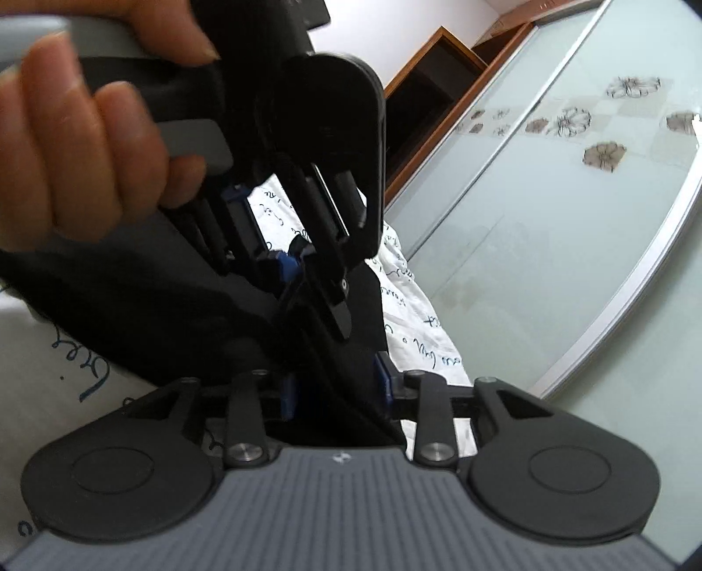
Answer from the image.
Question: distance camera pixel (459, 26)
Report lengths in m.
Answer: 2.25 meters from the camera.

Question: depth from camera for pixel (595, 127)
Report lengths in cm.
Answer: Roughly 60 centimeters from the viewpoint.

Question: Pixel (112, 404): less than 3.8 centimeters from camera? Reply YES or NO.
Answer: NO

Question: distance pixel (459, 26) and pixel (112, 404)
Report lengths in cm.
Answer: roughly 346 centimeters

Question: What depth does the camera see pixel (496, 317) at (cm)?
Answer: Estimated at 66 centimeters.

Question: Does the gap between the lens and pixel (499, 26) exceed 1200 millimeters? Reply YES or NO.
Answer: YES

